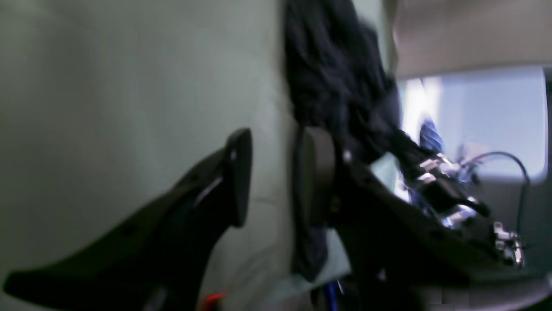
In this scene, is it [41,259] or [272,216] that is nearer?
[41,259]

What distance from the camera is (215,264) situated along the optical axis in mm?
205

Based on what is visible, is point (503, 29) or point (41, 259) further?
point (503, 29)

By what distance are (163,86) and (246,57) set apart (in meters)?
0.09

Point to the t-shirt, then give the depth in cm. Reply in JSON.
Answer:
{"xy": [332, 77], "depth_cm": 30.4}

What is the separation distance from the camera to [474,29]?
51.3cm

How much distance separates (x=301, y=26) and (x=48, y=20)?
22.2 cm

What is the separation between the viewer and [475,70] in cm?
48.3

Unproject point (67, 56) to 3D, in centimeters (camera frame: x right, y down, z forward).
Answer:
(-12.0, -5.7, 13.0)

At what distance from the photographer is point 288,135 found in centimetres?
27.6

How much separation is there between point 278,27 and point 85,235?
0.25m

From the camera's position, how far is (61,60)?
0.13 metres

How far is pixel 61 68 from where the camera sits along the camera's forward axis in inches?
5.05

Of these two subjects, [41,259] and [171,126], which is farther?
[171,126]

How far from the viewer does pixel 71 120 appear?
0.13 metres

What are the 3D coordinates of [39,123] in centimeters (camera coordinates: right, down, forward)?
(-12.8, -1.8, 12.2)

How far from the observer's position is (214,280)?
8.07 inches

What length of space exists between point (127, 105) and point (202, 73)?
0.208 feet
